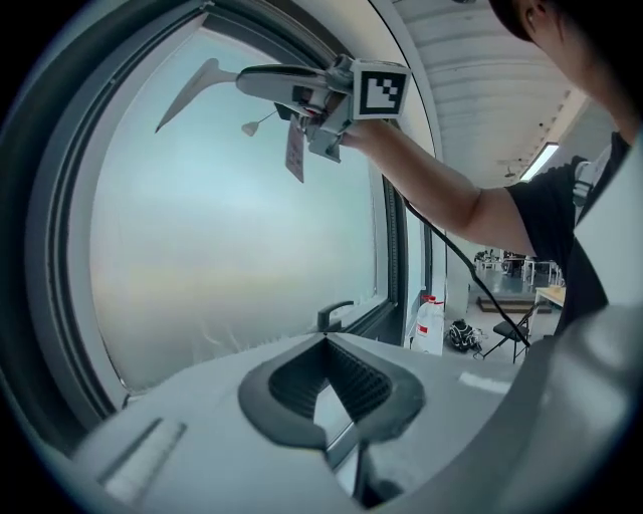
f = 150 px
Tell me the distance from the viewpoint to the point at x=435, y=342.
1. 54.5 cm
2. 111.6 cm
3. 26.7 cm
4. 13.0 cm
2
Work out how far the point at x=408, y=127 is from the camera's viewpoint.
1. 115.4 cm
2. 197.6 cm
1
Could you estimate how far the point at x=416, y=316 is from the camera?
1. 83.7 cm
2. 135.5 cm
2
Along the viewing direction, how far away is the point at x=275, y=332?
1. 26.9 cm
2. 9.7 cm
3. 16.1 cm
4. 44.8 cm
1
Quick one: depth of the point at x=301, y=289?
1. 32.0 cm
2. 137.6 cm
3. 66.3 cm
1
